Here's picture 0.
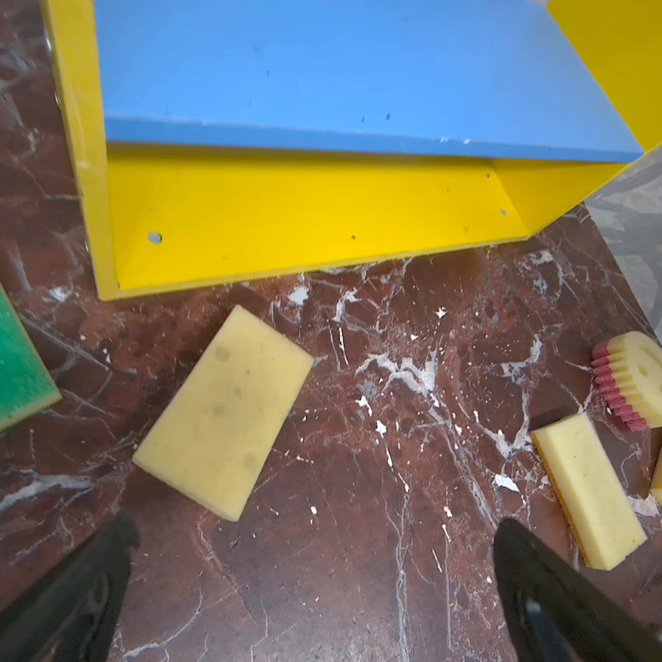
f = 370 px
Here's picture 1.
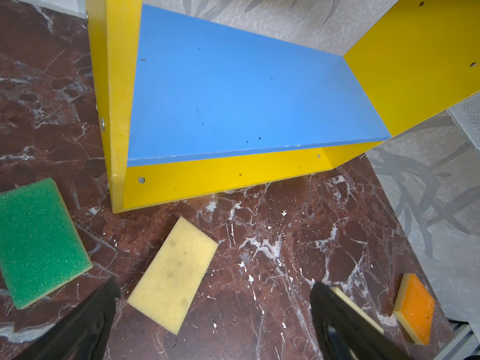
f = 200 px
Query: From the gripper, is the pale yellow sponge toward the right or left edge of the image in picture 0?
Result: Left.
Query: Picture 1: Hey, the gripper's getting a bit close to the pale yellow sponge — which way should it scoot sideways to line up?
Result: Left.
